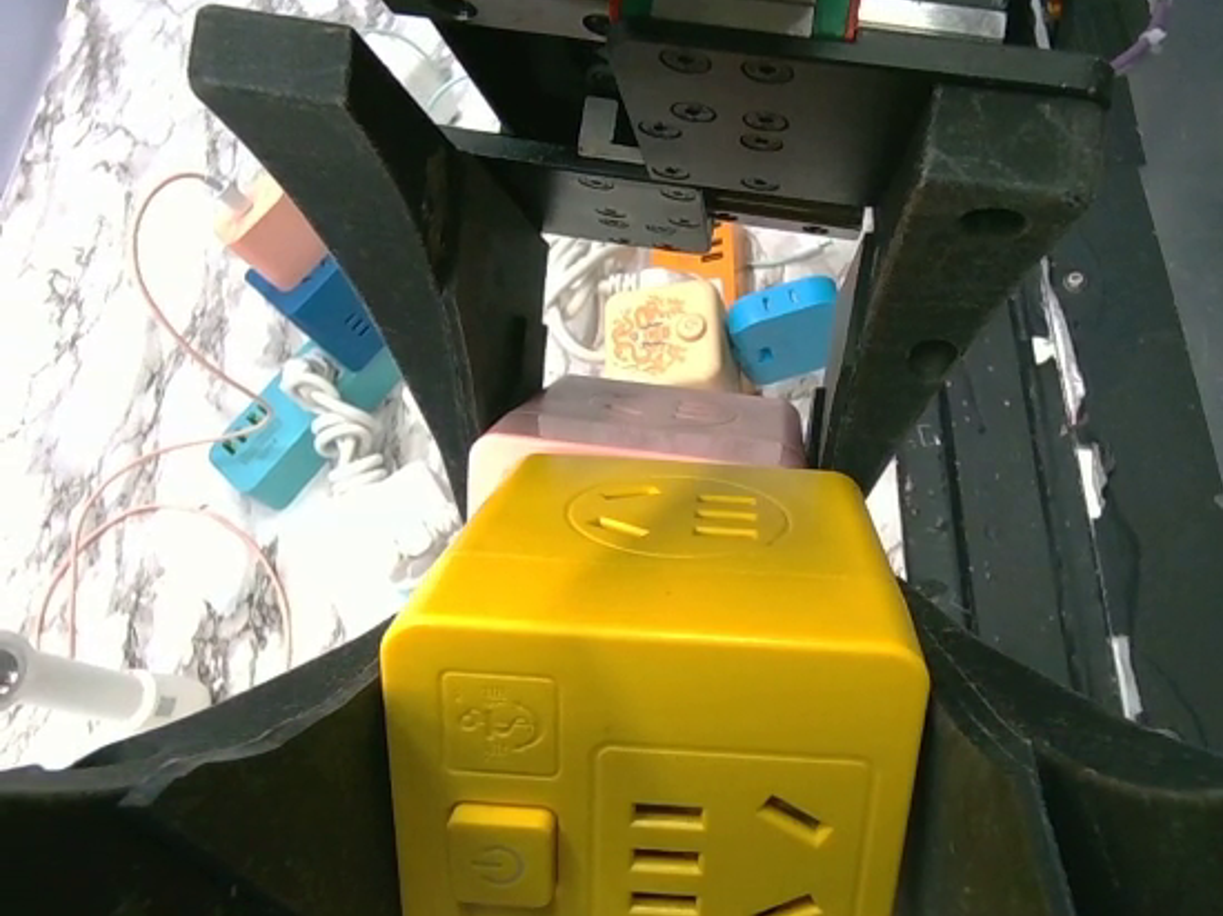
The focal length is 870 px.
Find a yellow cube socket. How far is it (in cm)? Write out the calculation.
Pixel: (654, 679)
Endpoints: (388, 733), (919, 733)
Size in the image = 919 - 388 = 531 px
Real size ≈ 5.7 cm
Distance = focal length · real size / size in the image = 870 · 5.7 / 531 = 9.3 cm
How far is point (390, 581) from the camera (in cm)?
45.3
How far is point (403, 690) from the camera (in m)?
0.093
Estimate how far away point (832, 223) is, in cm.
18.3
